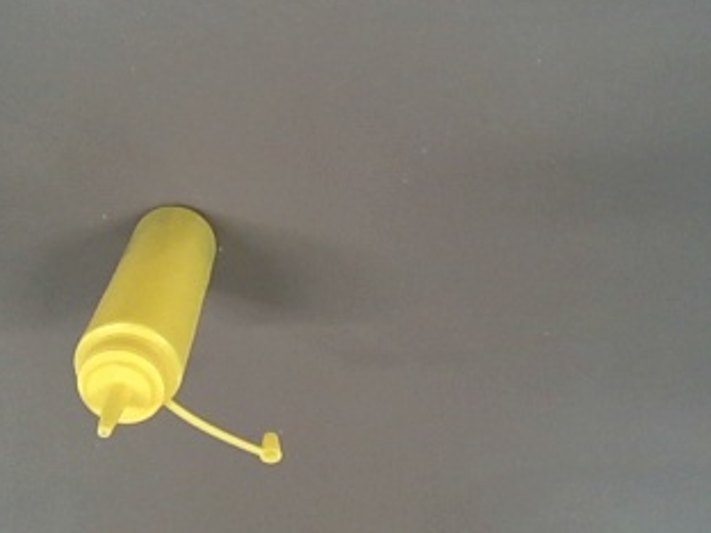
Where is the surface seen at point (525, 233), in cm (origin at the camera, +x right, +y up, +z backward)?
(8.7, 1.7, -46.3)

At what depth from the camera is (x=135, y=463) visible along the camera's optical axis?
0.547 m

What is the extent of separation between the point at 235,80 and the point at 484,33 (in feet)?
0.389

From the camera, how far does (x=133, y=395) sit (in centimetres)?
33.1

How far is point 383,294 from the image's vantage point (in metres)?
0.486

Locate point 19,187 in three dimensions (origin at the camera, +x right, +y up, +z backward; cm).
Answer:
(-17.9, 4.2, -45.7)

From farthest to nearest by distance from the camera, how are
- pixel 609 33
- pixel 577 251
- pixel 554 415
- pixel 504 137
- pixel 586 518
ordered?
1. pixel 586 518
2. pixel 554 415
3. pixel 577 251
4. pixel 504 137
5. pixel 609 33

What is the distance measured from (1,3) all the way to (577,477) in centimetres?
41.8

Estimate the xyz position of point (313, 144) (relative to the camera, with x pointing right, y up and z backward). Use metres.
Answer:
(-0.022, 0.061, -0.441)

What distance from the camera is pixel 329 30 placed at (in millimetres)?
411

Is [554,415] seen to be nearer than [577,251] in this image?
No

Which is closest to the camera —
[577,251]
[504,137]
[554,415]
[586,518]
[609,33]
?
[609,33]

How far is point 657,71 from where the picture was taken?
418 mm

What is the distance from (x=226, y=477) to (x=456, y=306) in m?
0.189

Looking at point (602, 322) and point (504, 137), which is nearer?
point (504, 137)

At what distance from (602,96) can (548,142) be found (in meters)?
0.032

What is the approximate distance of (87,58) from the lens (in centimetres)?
42.1

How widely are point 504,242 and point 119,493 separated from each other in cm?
29.6

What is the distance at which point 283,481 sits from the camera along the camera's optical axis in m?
0.554

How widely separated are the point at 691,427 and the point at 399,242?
21.0 centimetres

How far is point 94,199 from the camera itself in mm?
461

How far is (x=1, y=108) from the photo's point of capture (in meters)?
0.434

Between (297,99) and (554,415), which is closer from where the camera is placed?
(297,99)
